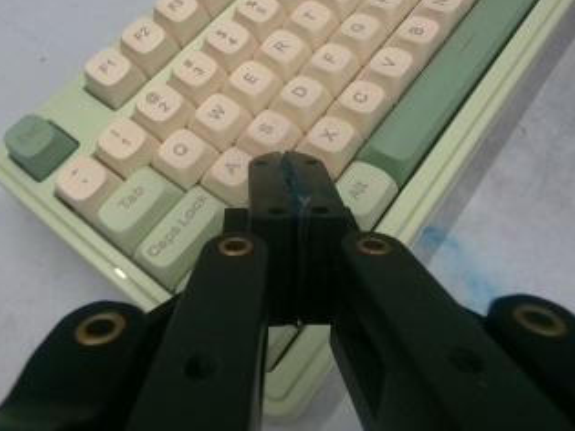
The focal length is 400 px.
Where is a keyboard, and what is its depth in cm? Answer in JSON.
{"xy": [240, 94], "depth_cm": 14.3}
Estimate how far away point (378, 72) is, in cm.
14.0
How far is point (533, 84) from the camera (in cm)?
16.5
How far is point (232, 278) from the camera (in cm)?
6.9
